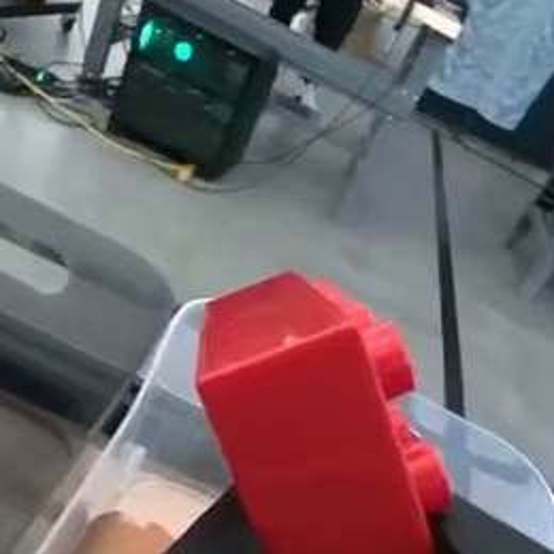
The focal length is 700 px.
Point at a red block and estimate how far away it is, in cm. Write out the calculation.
Position in the image: (303, 365)
Opposite edges: (230, 468), (393, 406)
Size in the image = √((393 − 230)² + (468 − 406)²) = 174 px
Actual size ≈ 2.0 cm
Depth = focal length × actual size ÷ size in the image = 700 × 2.0 ÷ 174 = 8.0 cm
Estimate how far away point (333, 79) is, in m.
2.529
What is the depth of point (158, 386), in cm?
21.9
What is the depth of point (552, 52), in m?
4.434
